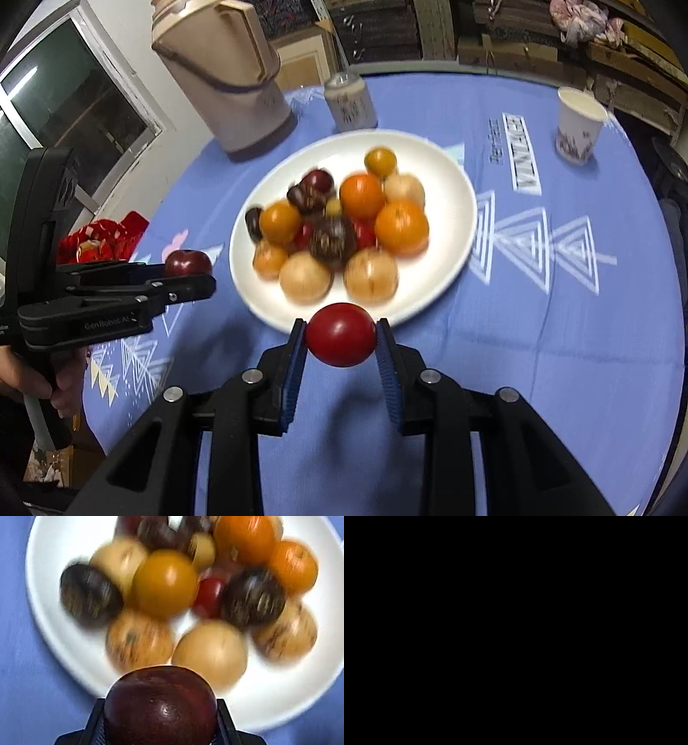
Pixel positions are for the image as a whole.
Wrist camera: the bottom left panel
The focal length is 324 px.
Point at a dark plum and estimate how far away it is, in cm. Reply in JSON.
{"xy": [160, 721], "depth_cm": 9.2}
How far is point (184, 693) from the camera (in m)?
0.097
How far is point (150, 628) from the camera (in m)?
0.188
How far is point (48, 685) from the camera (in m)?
0.206
